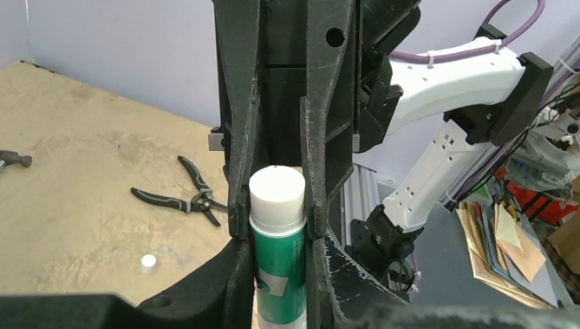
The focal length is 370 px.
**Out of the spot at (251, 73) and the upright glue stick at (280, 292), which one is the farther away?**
The spot at (251, 73) lies farther out.

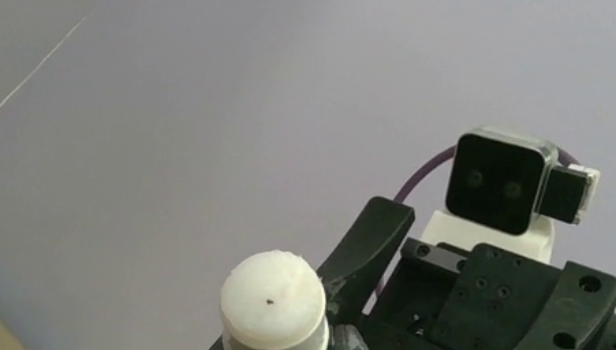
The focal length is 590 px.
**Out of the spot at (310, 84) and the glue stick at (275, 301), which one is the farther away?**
The spot at (310, 84) lies farther out.

